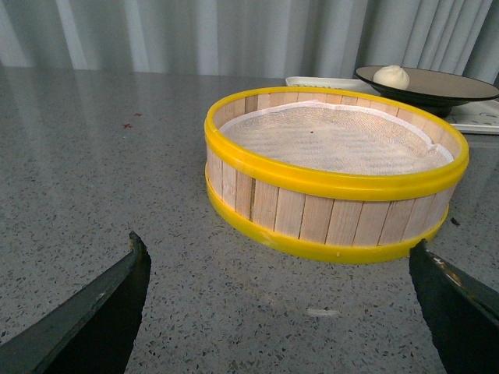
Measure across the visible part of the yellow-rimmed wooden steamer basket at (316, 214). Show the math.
Physical size ≈ 17.7 cm
Edges: (207, 153), (451, 196)
Size in pixels = √((451 − 207)² + (196 − 153)²) = 248 px
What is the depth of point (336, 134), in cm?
34.1
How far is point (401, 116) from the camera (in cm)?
32.4
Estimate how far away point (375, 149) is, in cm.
31.3
